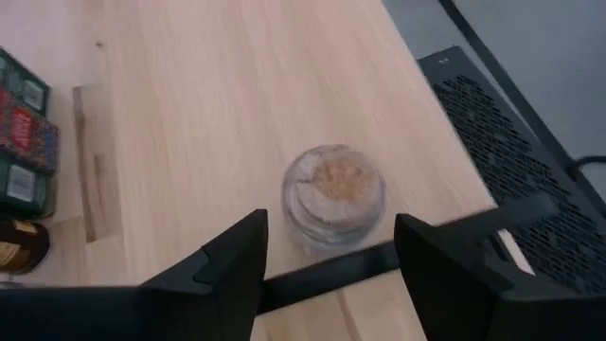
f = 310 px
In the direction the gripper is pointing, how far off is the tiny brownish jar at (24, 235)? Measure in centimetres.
Approximately 13.8 cm.
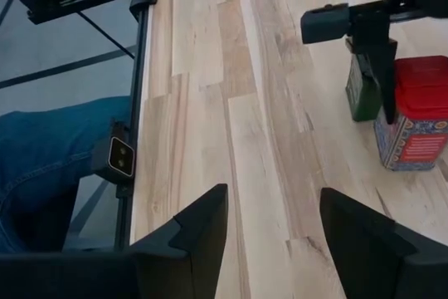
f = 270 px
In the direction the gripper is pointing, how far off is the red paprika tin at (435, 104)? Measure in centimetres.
Approximately 9.6 cm.
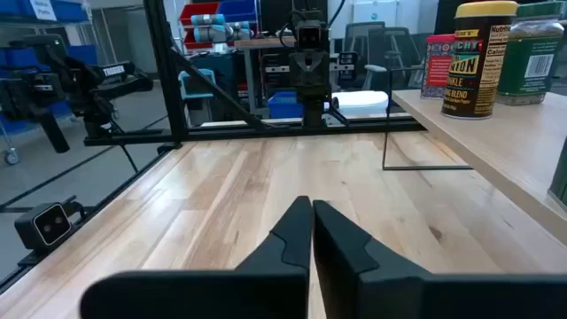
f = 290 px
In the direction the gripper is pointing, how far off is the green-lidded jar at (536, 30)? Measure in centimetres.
Approximately 24.0 cm.
